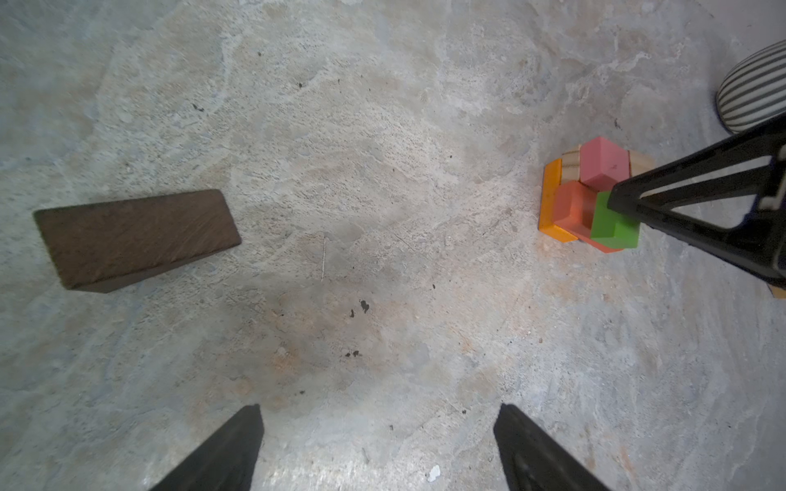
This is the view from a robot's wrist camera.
**If this photo were flipped left to right, would the pink cube at pixel 604,164 appear to the right or left of the dark brown block at pixel 116,242?**
Left

**Trimming the picture strip by strip from its top, does the pink cube at pixel 604,164 survive longer than the dark brown block at pixel 116,242?**
No

**If someone said the green block at pixel 615,229 is nearer the camera than the dark brown block at pixel 116,242, would they be wrong or right?**
Wrong

**Camera's view: is rightward or leftward the way to push the dark brown block at pixel 116,242 so it ends up touching the green block at pixel 615,229?**
Rightward

